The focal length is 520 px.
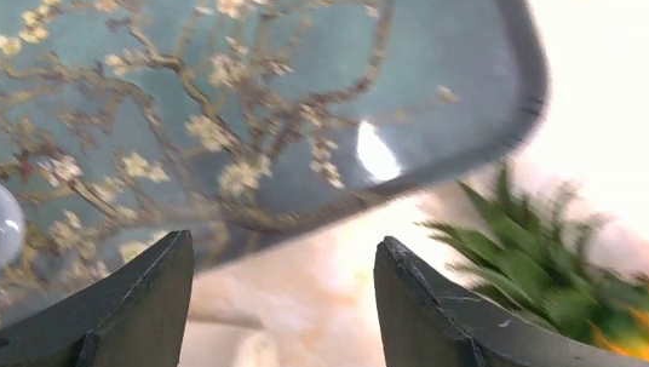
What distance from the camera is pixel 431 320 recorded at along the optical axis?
9.4 centimetres

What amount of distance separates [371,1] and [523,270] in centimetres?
16.7

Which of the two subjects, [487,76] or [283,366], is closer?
[487,76]

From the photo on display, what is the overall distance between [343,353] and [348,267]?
0.06 meters

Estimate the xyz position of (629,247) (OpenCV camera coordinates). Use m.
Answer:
(0.183, 0.039, 0.330)

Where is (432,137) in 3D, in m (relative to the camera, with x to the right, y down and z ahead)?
(0.063, -0.027, 0.316)

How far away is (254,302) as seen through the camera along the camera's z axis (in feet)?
1.11

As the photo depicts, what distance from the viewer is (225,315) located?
0.34 m

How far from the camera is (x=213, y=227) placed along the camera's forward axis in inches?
12.86

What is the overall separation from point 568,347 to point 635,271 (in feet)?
0.98

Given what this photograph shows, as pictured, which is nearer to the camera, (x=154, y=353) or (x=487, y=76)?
(x=154, y=353)

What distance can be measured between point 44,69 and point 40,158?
56 millimetres

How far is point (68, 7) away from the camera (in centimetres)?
30.3

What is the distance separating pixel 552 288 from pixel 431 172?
0.300ft

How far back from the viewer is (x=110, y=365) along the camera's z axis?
0.08 meters

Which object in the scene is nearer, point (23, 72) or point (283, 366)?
point (23, 72)

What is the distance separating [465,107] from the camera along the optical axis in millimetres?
313

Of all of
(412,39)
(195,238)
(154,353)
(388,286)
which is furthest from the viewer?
(195,238)

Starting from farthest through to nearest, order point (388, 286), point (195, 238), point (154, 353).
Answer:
point (195, 238) > point (388, 286) > point (154, 353)

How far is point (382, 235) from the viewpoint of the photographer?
331 millimetres

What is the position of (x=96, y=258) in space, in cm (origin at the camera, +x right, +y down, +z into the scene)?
(-15.0, 4.9, 33.1)

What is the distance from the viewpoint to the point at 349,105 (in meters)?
0.31

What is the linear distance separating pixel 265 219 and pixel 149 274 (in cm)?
22.0
